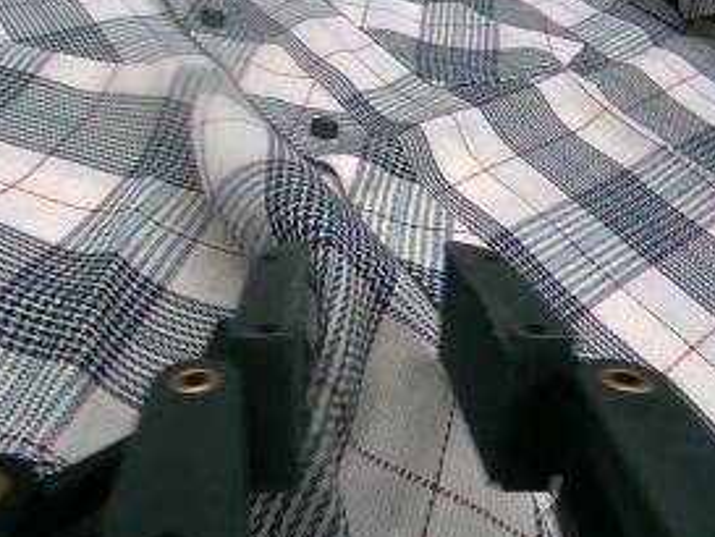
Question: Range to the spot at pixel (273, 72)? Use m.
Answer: Roughly 0.231m.

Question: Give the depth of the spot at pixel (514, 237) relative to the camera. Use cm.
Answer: Roughly 19.7cm.

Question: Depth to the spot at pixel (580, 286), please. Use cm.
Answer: Roughly 19.0cm.

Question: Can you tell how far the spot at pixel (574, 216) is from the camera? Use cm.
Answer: Roughly 21.2cm.

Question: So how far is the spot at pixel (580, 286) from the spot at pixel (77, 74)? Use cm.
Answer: Roughly 19.8cm.

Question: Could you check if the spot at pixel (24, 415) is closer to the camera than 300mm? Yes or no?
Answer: Yes.

